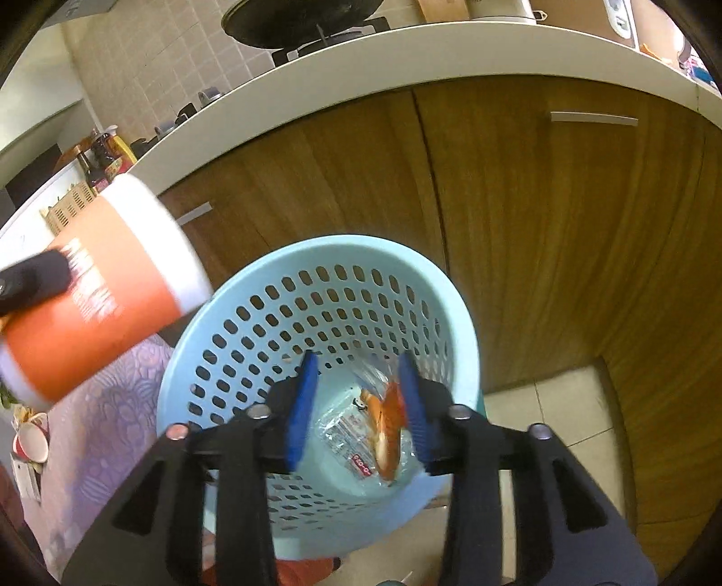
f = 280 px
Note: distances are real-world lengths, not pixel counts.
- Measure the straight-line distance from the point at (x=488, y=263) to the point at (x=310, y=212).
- 22.8 centimeters
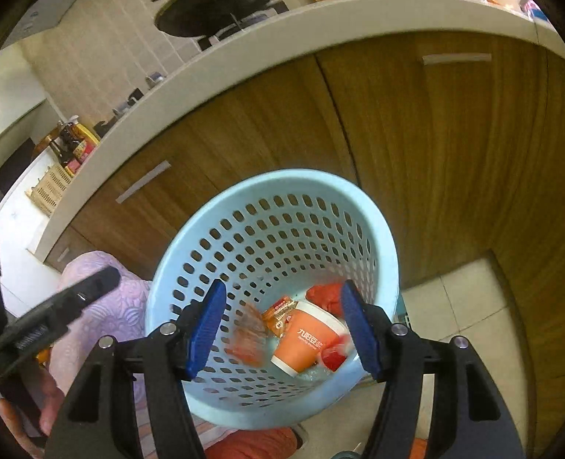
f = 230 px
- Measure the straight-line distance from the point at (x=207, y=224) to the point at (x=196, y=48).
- 69.9 centimeters
